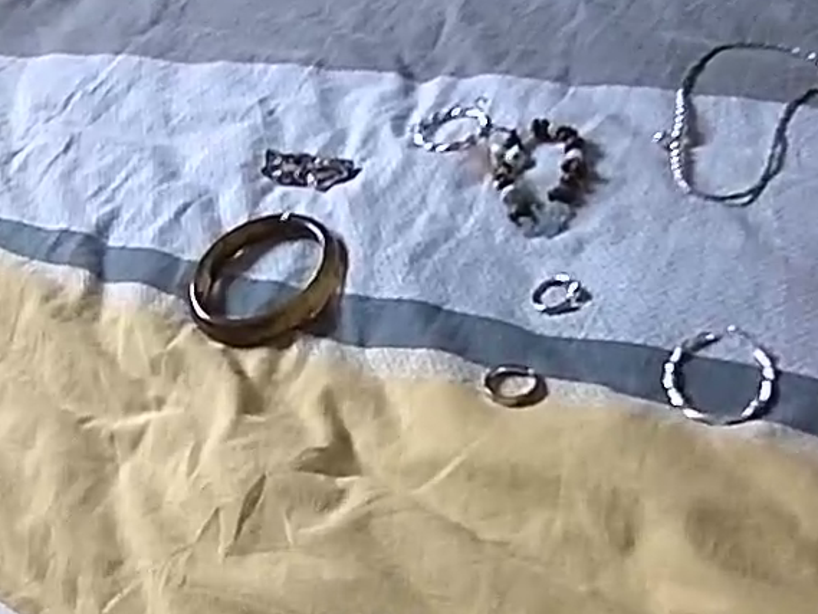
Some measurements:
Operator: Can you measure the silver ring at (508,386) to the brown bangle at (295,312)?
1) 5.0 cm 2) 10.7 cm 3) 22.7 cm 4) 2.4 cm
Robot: 2) 10.7 cm
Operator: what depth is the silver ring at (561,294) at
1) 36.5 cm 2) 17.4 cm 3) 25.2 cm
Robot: 1) 36.5 cm
